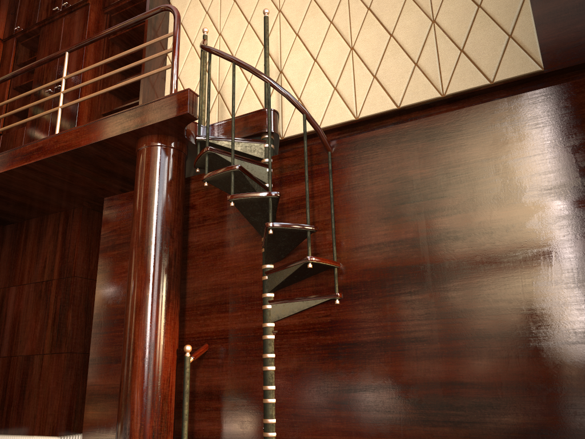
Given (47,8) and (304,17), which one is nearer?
(304,17)

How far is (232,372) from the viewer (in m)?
2.88

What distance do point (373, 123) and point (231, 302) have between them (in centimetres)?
163

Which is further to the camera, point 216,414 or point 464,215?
point 216,414

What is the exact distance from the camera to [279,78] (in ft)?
13.2

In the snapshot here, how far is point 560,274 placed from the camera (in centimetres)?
224

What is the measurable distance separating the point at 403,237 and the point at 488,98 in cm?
130

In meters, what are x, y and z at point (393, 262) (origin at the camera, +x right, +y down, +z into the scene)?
(0.52, 0.22, 2.61)

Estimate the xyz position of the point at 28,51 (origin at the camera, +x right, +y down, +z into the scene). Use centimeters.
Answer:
(-279, -177, 536)

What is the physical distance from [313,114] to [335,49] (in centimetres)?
53

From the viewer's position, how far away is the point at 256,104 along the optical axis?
4.06 m

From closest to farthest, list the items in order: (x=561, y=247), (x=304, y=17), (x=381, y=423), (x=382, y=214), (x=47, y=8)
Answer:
(x=561, y=247) → (x=381, y=423) → (x=382, y=214) → (x=304, y=17) → (x=47, y=8)

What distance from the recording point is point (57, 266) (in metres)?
4.31

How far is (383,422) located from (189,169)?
2.17 metres

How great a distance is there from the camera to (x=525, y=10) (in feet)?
10.5

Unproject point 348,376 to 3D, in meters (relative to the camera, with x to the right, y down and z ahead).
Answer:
(0.28, 0.80, 2.56)

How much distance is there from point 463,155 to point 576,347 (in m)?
1.03

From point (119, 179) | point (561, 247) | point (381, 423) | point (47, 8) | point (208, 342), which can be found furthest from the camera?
point (47, 8)

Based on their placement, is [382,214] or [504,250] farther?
[382,214]

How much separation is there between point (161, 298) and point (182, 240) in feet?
1.35

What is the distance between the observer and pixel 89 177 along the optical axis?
3759 millimetres

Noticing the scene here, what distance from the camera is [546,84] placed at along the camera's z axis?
313cm

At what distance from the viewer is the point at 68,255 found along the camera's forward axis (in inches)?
168
